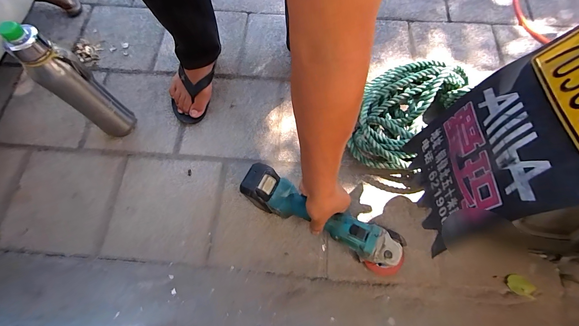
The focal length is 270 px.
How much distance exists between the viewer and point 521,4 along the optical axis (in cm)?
85.2

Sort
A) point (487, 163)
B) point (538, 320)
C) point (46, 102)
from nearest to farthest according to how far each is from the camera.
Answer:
1. point (487, 163)
2. point (538, 320)
3. point (46, 102)

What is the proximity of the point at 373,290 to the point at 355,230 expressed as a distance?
0.149 metres

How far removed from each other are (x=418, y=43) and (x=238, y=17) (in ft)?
1.815

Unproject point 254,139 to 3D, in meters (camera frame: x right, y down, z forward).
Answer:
(-0.090, -0.060, 0.707)

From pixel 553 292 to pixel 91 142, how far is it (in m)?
1.120

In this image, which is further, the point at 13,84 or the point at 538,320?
the point at 13,84

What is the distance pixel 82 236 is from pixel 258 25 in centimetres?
74.2

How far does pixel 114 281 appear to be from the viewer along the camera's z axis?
22.88 inches

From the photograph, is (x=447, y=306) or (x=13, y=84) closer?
(x=447, y=306)

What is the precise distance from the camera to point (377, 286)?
1.909 feet

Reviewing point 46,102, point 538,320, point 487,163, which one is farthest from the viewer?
point 46,102

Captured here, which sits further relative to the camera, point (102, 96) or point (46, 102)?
point (46, 102)

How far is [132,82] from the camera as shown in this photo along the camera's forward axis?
2.555ft

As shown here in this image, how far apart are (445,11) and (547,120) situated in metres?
0.694

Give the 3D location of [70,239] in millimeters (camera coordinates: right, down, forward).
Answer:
(-504, 175, 629)

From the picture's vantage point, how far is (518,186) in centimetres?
32.0

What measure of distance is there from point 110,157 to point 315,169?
57.7 cm

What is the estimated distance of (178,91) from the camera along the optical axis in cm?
72.4

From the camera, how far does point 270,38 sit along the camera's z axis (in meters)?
0.827

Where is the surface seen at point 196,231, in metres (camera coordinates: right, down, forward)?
(-0.214, 0.157, 0.631)

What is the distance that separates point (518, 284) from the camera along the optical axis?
1.856 ft

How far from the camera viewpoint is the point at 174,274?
0.592 metres
